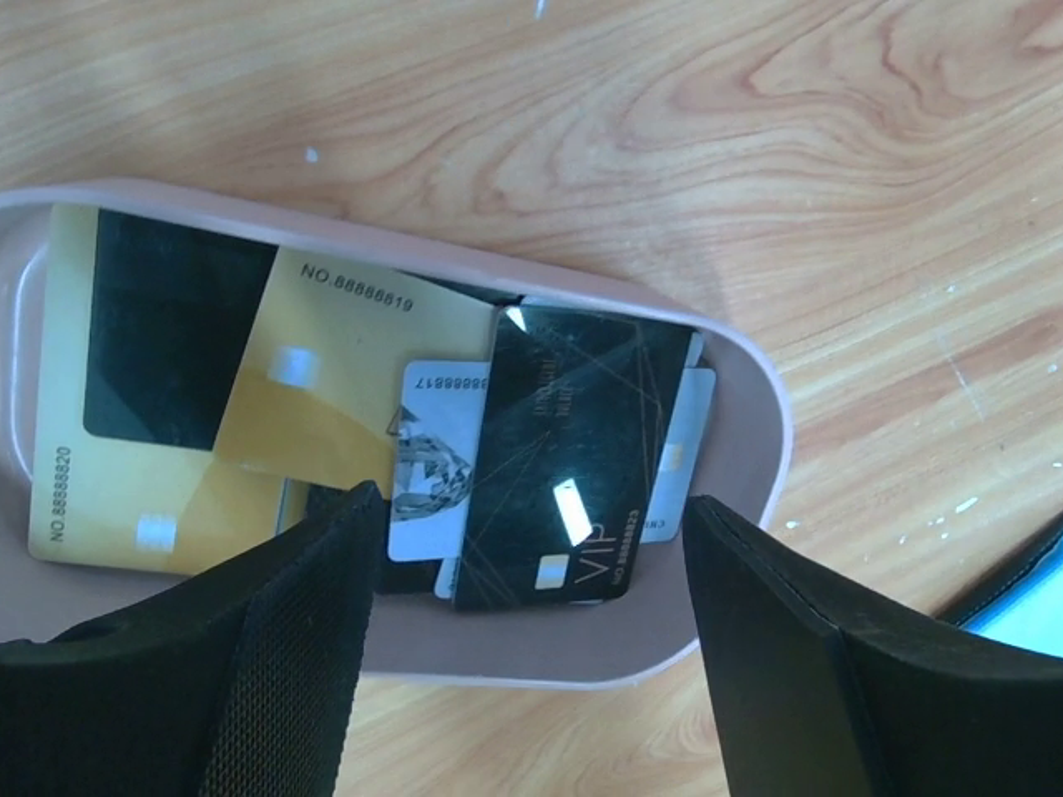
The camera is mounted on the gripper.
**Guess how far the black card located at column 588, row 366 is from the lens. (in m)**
0.179 metres

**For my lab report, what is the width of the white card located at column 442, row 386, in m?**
0.019 metres

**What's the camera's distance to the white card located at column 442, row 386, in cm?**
17.0 centimetres

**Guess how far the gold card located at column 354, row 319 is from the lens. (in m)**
0.160 metres

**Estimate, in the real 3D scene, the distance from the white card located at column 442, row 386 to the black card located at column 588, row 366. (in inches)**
1.5 inches

